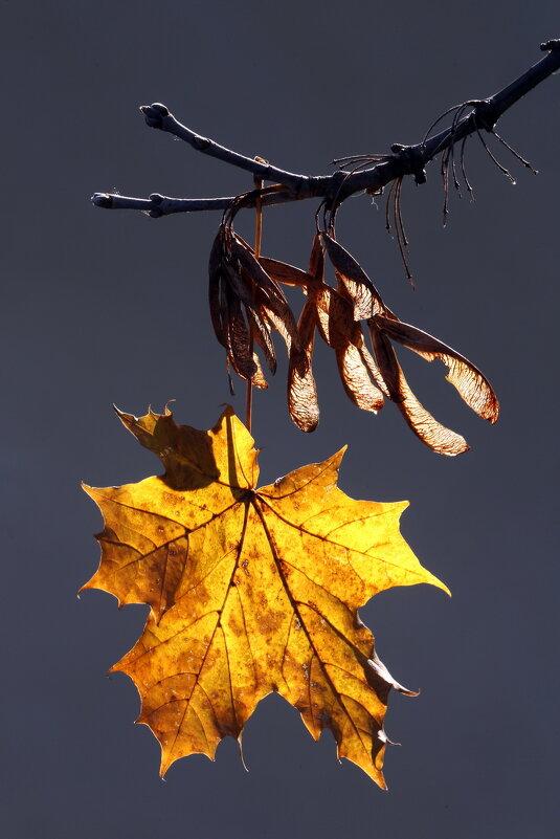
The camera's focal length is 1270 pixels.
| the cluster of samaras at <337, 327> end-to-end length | 7 cm |
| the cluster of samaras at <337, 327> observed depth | 30 cm |
